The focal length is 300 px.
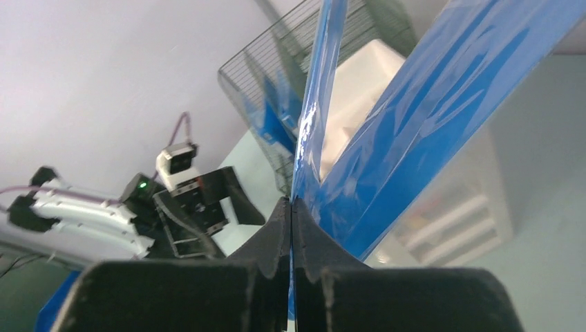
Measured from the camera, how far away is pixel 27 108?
2.445ft

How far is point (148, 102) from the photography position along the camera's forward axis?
0.90 m

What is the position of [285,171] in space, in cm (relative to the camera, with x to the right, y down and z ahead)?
(-2.6, 1.5, 79.6)

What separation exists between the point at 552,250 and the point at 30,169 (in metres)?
1.13

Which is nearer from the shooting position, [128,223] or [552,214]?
[552,214]

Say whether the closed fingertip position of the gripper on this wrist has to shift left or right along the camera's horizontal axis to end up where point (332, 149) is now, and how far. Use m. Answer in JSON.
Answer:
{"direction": "right", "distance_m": 0.052}

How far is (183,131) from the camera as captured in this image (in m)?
0.99

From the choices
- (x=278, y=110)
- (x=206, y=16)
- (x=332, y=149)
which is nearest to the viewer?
(x=332, y=149)

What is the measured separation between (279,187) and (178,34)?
55.8 cm

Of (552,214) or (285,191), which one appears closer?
(552,214)

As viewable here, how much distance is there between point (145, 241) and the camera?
2.184ft

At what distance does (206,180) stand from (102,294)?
474 millimetres

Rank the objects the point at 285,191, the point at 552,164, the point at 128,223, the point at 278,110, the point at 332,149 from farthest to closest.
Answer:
the point at 285,191 > the point at 278,110 > the point at 128,223 > the point at 552,164 > the point at 332,149

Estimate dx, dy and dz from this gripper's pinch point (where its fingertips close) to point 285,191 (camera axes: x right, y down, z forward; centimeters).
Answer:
(-2.5, 4.8, 60.5)

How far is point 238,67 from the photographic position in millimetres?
798

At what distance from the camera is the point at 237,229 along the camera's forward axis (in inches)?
30.86

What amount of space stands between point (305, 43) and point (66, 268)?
3.203 ft

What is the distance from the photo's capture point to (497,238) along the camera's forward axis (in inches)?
16.29

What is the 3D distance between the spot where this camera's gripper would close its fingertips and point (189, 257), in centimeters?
33.7

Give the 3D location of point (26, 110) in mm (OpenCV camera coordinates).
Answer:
(-679, -141, 745)

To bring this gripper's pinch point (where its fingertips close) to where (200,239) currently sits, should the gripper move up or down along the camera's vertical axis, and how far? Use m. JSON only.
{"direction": "down", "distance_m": 0.084}

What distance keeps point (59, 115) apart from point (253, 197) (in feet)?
1.84

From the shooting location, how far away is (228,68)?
796mm

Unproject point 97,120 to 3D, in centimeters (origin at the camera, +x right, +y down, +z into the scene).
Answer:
(-56.4, -12.9, 83.9)

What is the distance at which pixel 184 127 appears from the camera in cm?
99.0

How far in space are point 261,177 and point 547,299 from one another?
0.64 m

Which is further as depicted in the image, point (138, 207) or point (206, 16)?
point (206, 16)
